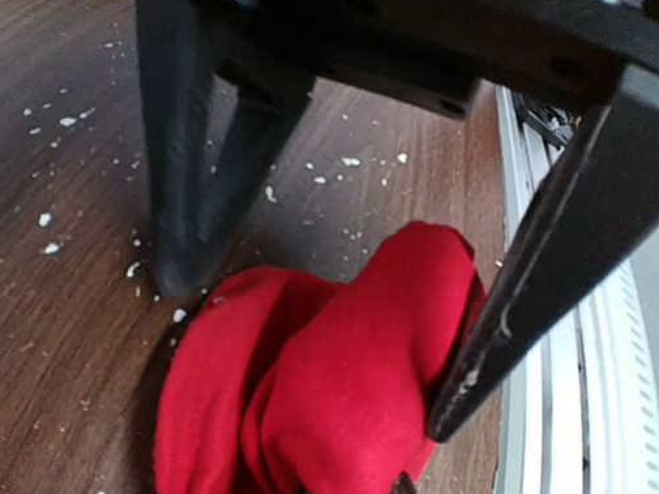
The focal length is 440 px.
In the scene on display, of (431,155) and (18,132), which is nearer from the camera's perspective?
(18,132)

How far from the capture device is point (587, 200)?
5.6 centimetres

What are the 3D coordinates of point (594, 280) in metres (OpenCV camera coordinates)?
(0.041, 0.005, 0.059)

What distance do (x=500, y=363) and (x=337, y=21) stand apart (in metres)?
0.080

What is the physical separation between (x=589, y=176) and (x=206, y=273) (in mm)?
96

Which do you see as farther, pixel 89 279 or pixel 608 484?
pixel 608 484

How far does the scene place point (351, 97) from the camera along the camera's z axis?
210 millimetres

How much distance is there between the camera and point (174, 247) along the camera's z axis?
0.334ft

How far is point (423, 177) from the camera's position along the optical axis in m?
0.201

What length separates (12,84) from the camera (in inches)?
4.78

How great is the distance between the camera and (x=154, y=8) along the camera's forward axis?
3.14 inches

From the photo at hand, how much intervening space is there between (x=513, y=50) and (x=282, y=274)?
83 mm

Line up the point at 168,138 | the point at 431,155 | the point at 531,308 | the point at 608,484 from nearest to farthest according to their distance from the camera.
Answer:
the point at 531,308 → the point at 168,138 → the point at 608,484 → the point at 431,155

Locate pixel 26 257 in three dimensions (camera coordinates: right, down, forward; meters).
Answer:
(-0.081, 0.002, 0.098)

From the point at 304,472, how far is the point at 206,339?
3.9 centimetres

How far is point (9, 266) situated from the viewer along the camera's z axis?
9.4 cm

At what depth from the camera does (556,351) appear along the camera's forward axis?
181 millimetres

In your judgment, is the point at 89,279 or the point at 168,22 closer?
the point at 168,22

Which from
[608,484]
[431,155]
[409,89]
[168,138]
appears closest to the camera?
[168,138]

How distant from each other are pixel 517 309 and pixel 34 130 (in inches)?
5.68

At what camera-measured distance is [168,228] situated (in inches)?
3.87

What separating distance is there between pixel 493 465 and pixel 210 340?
0.106 m

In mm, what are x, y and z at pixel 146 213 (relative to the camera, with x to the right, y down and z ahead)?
(-54, -10, 123)
